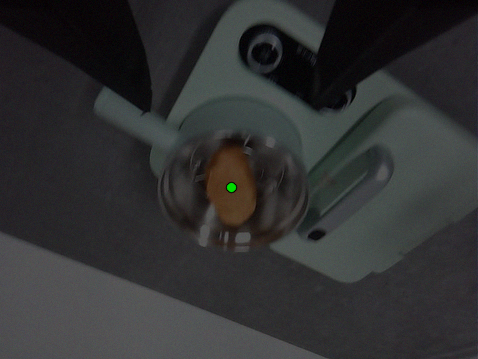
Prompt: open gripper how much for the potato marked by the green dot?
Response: about 5.1 centimeters

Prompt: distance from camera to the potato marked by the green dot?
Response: about 33.7 centimeters

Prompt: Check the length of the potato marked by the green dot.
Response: about 8.9 centimeters

